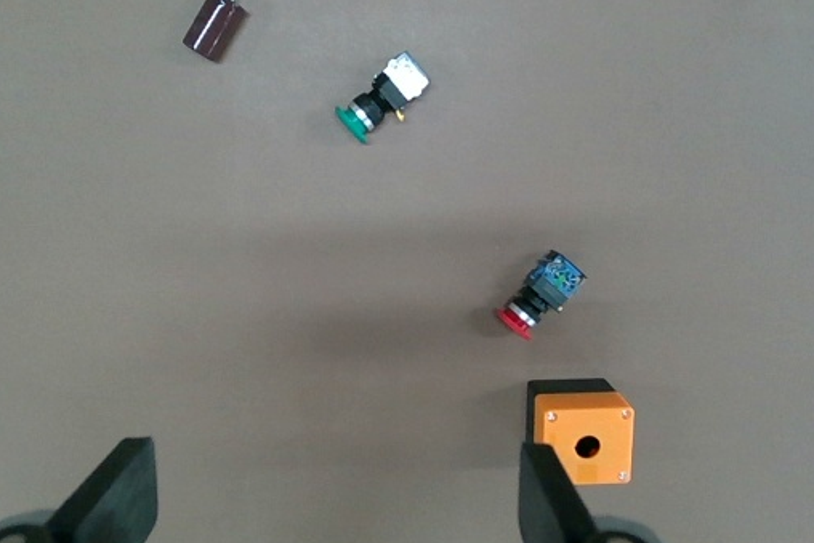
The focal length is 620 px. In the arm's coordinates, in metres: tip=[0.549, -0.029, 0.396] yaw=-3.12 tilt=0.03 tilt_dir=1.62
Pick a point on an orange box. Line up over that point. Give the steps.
Orange box: pixel (584, 418)
Going straight down, the gripper lands at: (367, 233)
Error right in the image ≈ 0.182 m
Error up in the image ≈ -0.153 m
Image right, in the arm's axes = (cos(yaw), sin(yaw)) = (cos(-3.12), sin(-3.12)) = (-1.000, -0.022)
Image up, in the arm's axes = (-sin(yaw), cos(yaw)) = (0.022, -1.000)
Move = error right × image right + error up × image up = 0.182 × (-1.000, -0.022) + (-0.153) × (0.022, -1.000) = (-0.185, 0.149) m
Target = tip + move = (0.549, -0.029) + (-0.185, 0.149) = (0.364, 0.120) m
Distance to move = √((-0.185)² + 0.149²) = 0.238 m
Lined up to begin with (within 0.02 m)? 0.238 ≥ 0.02, so no
